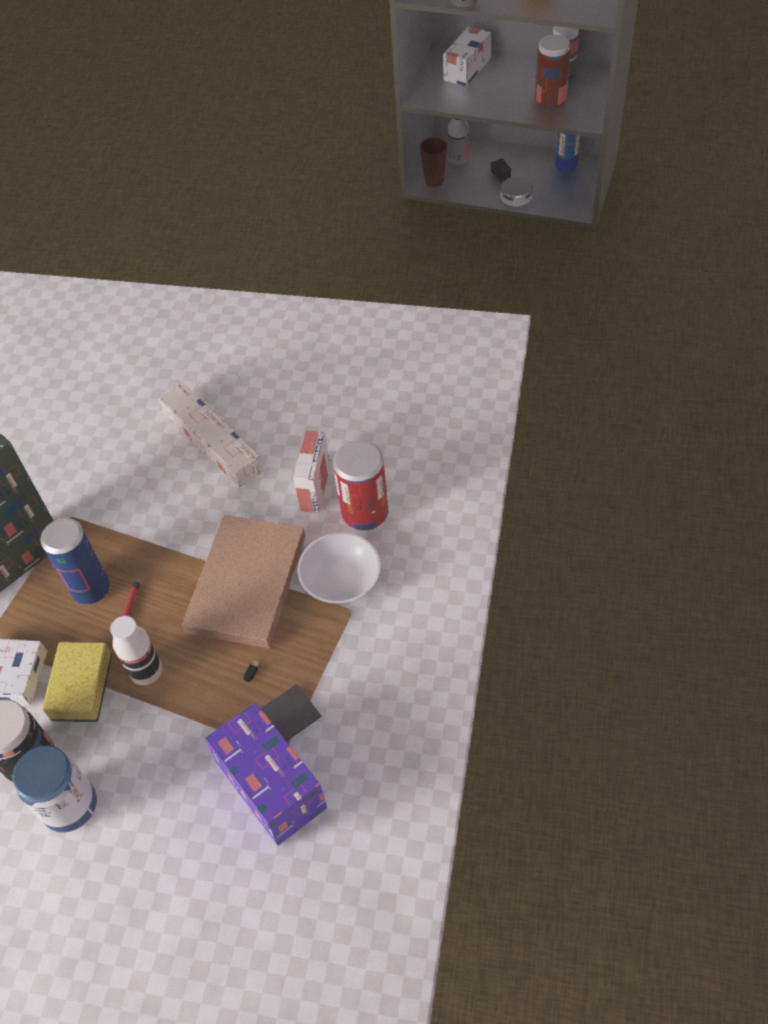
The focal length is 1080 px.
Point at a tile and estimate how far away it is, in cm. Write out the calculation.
Position in the image: (291, 712)
Opposite edges: (279, 695), (303, 729)
Size in pixels = √((303 - 279)² + (729 - 695)²) = 42 px
Real size ≈ 5.4 cm
Depth = focal length · real size / size in pixels = 1080 · 5.4 / 42 = 138.9 cm
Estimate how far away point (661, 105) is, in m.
3.07
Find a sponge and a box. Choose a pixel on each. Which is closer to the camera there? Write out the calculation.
Sponge: at (77, 682), depth ≈ 133.9 cm
Box: at (211, 434), depth ≈ 155.3 cm
Compare the depths: 133.9 < 155.3
Closer to the camera: sponge
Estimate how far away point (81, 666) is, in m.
1.35
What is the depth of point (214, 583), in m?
1.42
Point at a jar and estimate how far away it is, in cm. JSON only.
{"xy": [54, 788], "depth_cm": 118.3}
